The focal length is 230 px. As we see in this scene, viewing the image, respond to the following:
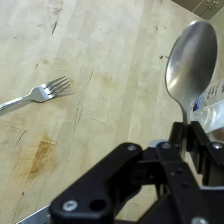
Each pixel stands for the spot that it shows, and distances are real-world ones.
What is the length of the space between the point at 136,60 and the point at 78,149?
0.226m

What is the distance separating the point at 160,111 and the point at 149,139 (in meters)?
0.069

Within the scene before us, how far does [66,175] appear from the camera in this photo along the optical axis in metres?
0.363

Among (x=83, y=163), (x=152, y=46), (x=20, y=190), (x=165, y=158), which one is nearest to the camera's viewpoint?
(x=165, y=158)

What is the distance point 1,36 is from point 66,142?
20.4cm

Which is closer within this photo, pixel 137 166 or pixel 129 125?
pixel 137 166

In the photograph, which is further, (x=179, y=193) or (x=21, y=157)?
(x=21, y=157)

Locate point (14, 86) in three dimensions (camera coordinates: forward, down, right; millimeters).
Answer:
(381, -40, -151)

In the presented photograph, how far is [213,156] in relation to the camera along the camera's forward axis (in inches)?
4.39

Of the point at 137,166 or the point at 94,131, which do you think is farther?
the point at 94,131

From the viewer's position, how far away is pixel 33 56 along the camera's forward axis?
1.339 ft

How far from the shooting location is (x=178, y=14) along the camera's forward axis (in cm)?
57.7

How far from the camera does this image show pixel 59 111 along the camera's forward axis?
39.2 cm

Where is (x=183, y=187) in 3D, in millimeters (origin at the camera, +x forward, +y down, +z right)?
(84, 29, 27)

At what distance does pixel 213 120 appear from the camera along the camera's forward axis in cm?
42.4

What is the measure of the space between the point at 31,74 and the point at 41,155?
0.445ft

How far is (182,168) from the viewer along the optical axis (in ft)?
0.315

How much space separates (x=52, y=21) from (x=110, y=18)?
12.3cm

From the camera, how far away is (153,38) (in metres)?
0.520

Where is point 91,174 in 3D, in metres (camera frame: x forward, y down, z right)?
(0.103, 0.028, -0.009)

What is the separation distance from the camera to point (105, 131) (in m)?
0.407

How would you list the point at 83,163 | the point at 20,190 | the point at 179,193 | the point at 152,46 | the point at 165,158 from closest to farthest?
the point at 179,193, the point at 165,158, the point at 20,190, the point at 83,163, the point at 152,46

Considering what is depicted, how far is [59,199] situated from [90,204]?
12mm
